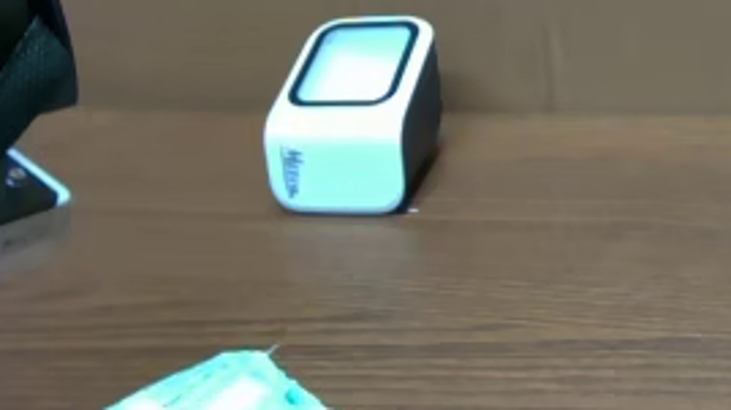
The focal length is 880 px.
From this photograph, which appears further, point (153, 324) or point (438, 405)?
point (153, 324)

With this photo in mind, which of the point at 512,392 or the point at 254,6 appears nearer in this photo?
the point at 512,392

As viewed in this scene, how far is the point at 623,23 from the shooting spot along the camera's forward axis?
1.910ft

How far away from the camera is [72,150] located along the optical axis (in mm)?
733

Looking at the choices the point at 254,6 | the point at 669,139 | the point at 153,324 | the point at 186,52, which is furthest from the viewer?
the point at 186,52

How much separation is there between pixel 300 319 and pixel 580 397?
156 millimetres

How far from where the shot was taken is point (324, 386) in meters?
0.412

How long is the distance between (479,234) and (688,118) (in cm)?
19.5

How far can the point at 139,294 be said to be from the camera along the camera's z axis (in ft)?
1.691

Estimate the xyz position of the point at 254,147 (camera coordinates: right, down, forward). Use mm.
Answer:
(-79, -43, 675)

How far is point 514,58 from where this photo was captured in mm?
630

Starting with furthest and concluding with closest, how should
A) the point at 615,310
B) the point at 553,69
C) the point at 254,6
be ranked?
the point at 254,6
the point at 553,69
the point at 615,310

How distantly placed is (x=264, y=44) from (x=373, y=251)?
27.2cm

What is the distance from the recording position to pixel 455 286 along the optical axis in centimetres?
46.1

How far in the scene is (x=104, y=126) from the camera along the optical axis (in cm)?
76.6

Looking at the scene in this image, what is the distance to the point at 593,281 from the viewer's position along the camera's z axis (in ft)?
1.438

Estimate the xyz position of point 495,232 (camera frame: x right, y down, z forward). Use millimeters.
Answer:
(75, 15, 501)

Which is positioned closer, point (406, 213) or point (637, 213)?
point (637, 213)

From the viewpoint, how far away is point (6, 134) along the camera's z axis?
0.748ft

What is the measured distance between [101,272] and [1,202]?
246 mm

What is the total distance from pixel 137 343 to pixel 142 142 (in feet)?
0.919

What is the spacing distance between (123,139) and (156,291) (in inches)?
9.84

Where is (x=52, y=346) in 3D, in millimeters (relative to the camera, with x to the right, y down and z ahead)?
(-155, 71, 485)
